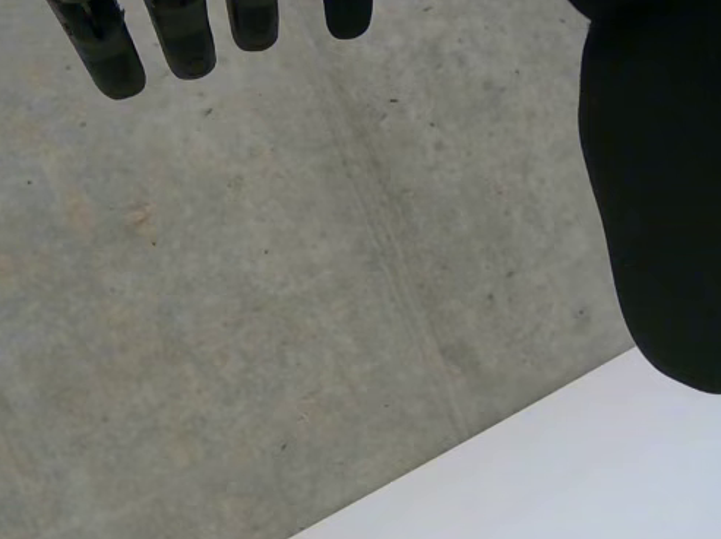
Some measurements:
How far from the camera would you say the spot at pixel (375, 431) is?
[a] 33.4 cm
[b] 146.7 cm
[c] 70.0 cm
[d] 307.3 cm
c
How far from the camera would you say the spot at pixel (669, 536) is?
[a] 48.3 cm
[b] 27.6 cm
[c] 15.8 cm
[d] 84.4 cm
a
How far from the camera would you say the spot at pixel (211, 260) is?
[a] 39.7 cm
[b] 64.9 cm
b
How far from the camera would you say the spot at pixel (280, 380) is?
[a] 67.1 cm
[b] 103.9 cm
a
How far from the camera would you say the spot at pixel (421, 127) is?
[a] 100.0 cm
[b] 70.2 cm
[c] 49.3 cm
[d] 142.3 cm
b
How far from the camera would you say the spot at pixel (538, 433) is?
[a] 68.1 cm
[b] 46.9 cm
a
